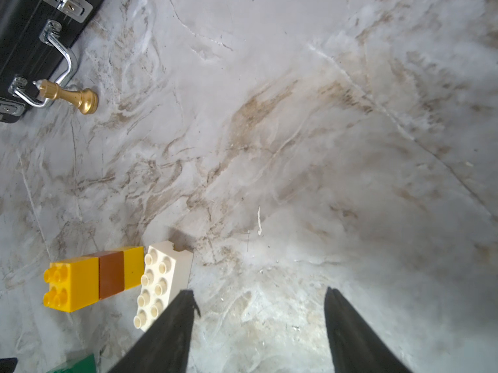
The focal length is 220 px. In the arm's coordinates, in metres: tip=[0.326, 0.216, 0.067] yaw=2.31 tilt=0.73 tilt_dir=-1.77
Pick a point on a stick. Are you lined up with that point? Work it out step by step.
Stick: at (98, 278)
Going straight down, the gripper lands at: (300, 268)
Gap right in the picture ≈ -0.153 m
Gap up in the picture ≈ -0.018 m
Picture right, in the arm's axes = (cos(yaw), sin(yaw)) = (cos(2.31), sin(2.31)) = (-0.674, 0.739)
Picture up, in the arm's axes = (-sin(yaw), cos(yaw)) = (-0.739, -0.674)
Move = gap right × picture right + gap up × picture up = -0.153 × (-0.674, 0.739) + (-0.018) × (-0.739, -0.674) = (0.116, -0.101) m
New position = tip + move = (0.326, 0.216) + (0.116, -0.101) = (0.442, 0.115) m
Distance to move = √(0.116² + (-0.101)²) = 0.154 m
Lined up (within 0.02 m)? 0.154 ≥ 0.02, so no
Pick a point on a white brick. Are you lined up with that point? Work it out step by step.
White brick: at (163, 283)
Going straight down, the gripper lands at: (300, 268)
Gap right in the picture ≈ -0.102 m
Gap up in the picture ≈ -0.019 m
Picture right, in the arm's axes = (cos(yaw), sin(yaw)) = (cos(2.31), sin(2.31)) = (-0.674, 0.739)
Picture up, in the arm's axes = (-sin(yaw), cos(yaw)) = (-0.739, -0.674)
Move = gap right × picture right + gap up × picture up = -0.102 × (-0.674, 0.739) + (-0.019) × (-0.739, -0.674) = (0.083, -0.063) m
New position = tip + move = (0.326, 0.216) + (0.083, -0.063) = (0.409, 0.153) m
Distance to move = √(0.083² + (-0.063)²) = 0.104 m
Lined up (within 0.02 m)? 0.104 ≥ 0.02, so no
